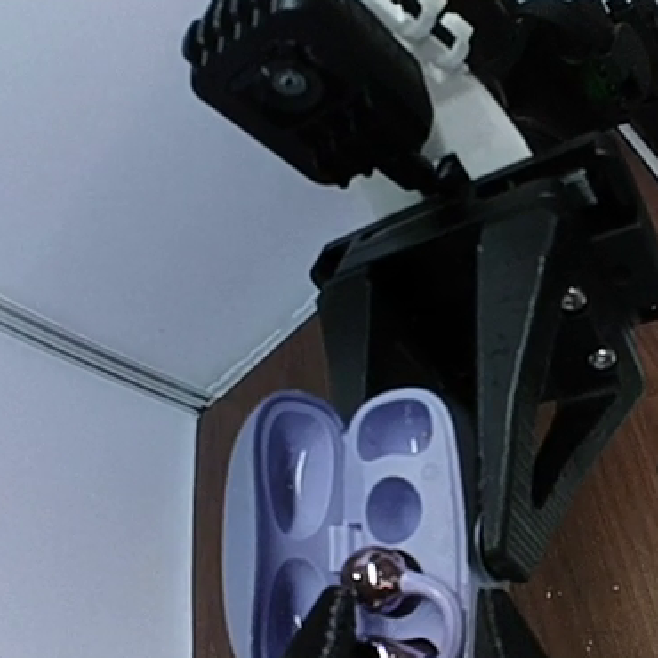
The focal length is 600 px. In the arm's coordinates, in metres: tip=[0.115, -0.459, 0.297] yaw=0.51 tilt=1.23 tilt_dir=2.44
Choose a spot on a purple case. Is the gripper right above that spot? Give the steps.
Purple case: pixel (319, 489)
Spot straight below the gripper: (431, 617)
Gap right in the image ~ -0.022 m
Gap up in the image ~ 0.027 m
Image right, in the arm's axes = (cos(yaw), sin(yaw)) = (cos(0.51), sin(0.51)) = (0.873, 0.488)
Image up, in the arm's axes = (-sin(yaw), cos(yaw)) = (-0.488, 0.873)
Move = gap right * image right + gap up * image up = -0.022 * (0.873, 0.488) + 0.027 * (-0.488, 0.873) = (-0.032, 0.013) m
Target = tip + move = (0.115, -0.459) + (-0.032, 0.013) = (0.083, -0.446) m
Length of the move = sqrt((-0.032)**2 + 0.013**2) = 0.035 m
Lined up (within 0.02 m)? 0.035 >= 0.02, so no
